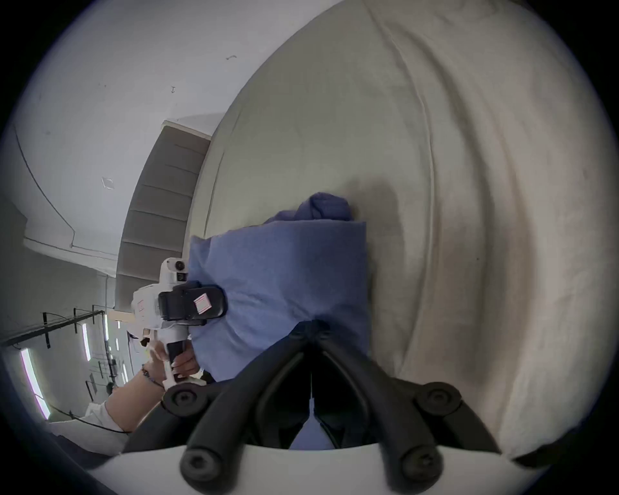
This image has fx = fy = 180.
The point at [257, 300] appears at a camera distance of 14.9 cm.
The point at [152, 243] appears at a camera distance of 68.8 cm.
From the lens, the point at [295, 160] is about 18.4 cm away.
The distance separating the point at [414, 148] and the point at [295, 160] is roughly 12.6 cm.
